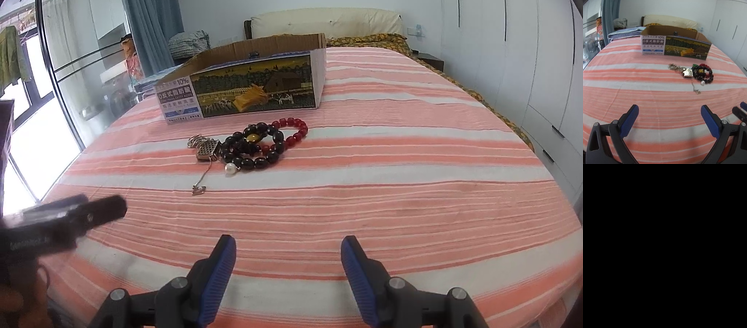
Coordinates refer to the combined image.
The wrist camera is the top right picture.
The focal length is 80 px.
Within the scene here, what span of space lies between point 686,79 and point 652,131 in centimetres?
15.6

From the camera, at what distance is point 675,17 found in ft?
5.622

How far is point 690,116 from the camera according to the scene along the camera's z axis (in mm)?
137

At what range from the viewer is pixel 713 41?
6.766 feet

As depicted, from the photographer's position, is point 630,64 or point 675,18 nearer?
point 630,64

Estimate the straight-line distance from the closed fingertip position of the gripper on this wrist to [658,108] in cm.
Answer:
2.9

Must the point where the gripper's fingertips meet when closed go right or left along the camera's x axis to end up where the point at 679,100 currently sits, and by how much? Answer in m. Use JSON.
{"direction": "right", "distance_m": 0.024}

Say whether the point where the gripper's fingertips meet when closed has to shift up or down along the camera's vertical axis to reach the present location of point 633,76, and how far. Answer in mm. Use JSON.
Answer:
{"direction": "up", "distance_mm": 52}

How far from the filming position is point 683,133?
0.371ft

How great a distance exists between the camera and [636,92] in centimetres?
16.5

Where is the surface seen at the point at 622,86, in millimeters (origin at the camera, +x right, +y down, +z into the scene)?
(-105, 10, 172)

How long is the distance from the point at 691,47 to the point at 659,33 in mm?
230

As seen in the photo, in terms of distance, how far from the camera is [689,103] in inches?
6.23

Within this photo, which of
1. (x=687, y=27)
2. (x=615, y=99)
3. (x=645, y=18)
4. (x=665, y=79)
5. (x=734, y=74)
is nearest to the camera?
(x=615, y=99)

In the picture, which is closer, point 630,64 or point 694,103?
point 694,103

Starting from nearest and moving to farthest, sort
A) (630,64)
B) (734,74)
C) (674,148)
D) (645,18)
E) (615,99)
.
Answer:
(674,148) → (615,99) → (630,64) → (734,74) → (645,18)

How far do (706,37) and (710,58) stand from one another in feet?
9.552

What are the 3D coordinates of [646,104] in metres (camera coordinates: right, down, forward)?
(-0.037, 0.045, 0.148)

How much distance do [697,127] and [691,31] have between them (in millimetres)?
469

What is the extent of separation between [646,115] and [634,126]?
31mm

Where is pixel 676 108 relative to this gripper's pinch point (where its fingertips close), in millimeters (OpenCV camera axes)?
(15, 16, 18)

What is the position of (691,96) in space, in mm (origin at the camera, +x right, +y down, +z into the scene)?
(62, 34, 171)

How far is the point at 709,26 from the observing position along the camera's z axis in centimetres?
200.3

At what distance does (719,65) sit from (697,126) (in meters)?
0.320

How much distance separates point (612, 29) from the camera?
3.894ft

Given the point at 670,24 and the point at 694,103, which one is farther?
the point at 670,24

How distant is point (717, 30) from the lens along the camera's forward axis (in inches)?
68.16
